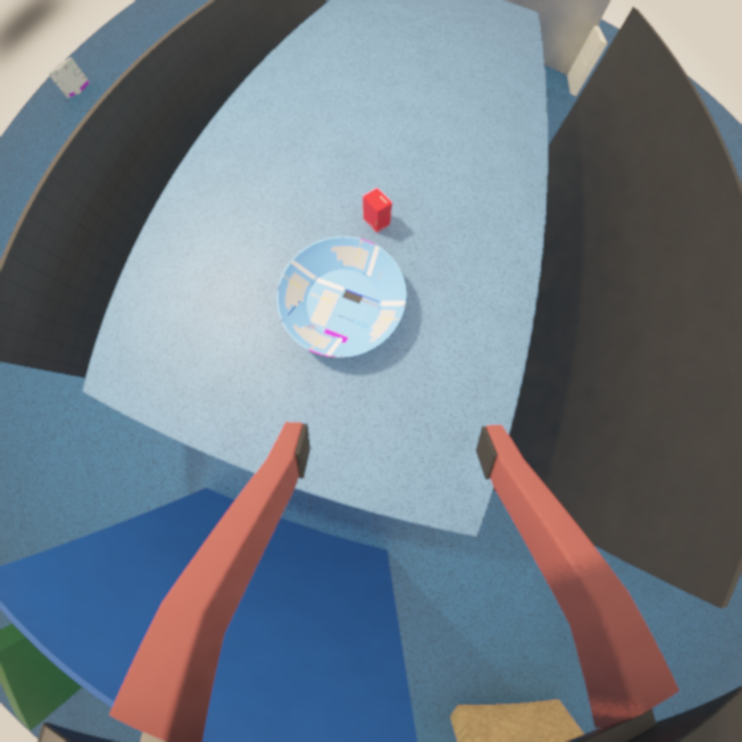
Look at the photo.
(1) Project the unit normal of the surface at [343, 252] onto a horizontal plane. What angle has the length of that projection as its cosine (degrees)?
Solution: 40
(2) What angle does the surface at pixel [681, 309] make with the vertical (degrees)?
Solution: 0
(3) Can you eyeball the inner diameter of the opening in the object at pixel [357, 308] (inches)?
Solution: 5.6
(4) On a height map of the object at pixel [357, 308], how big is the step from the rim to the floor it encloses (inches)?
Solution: 1.3
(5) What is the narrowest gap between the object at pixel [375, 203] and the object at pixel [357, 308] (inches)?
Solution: 1.3
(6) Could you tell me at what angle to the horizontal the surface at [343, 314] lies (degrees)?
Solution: 0
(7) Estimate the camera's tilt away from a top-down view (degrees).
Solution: 8
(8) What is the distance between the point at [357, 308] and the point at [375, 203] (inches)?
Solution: 5.0
